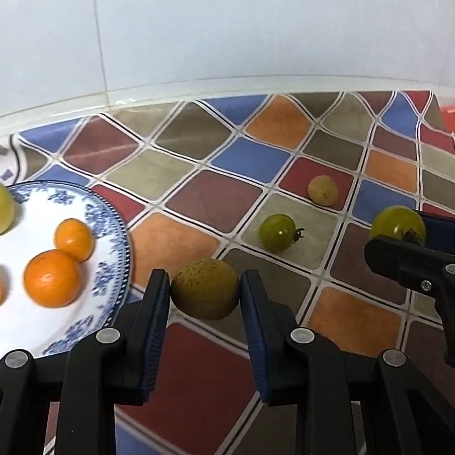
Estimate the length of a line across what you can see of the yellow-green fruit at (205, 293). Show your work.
Actual size ≈ 2.4 cm
Edge pixels: (205, 258), (205, 319)
Size in the image = 319 − 258 = 61 px
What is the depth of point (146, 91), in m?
0.341
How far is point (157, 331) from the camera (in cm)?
8.7
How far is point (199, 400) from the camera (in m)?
0.149
